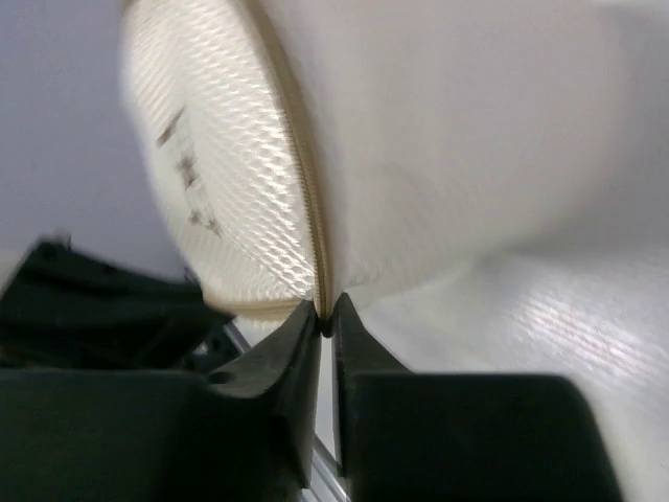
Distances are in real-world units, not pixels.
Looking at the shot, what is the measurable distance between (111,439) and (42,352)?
24.9 cm

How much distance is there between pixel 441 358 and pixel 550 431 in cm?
28.8

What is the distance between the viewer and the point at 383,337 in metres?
0.356

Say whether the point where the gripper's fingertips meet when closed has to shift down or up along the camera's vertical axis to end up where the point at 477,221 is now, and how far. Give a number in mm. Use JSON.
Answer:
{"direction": "up", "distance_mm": 36}

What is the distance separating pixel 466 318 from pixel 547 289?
6.2 cm

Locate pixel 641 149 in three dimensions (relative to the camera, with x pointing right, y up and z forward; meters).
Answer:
(0.151, 0.050, 0.205)

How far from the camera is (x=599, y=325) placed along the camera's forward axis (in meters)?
0.220

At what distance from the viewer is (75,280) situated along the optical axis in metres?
0.239

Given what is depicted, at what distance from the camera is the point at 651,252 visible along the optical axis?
20.1cm

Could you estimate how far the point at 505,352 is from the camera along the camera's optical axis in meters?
0.264

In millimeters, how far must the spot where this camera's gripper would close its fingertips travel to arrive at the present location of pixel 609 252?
162

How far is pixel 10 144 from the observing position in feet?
2.003

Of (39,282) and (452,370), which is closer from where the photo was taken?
(39,282)

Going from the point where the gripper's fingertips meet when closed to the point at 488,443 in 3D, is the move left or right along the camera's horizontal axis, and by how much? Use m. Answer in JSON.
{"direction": "right", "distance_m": 0.016}

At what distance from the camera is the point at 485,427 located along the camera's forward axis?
31mm

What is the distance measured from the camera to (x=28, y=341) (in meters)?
0.220

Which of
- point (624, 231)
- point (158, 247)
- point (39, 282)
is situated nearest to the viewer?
point (624, 231)

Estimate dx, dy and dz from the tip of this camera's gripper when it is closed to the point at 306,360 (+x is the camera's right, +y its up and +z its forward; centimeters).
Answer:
(-0.2, -0.5, -6.4)

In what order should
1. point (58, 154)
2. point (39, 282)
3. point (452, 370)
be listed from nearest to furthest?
point (39, 282) → point (452, 370) → point (58, 154)

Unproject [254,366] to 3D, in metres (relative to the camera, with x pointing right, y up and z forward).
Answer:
(-0.017, -0.023, 0.080)

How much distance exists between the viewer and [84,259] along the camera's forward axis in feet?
0.815

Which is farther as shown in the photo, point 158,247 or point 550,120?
point 158,247

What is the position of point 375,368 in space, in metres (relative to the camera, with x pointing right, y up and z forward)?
(0.006, -0.023, 0.079)

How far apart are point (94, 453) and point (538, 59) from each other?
288mm

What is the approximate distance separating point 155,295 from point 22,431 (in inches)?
8.84

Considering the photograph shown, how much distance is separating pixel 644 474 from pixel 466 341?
4.57 inches

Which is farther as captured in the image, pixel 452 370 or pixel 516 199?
pixel 452 370
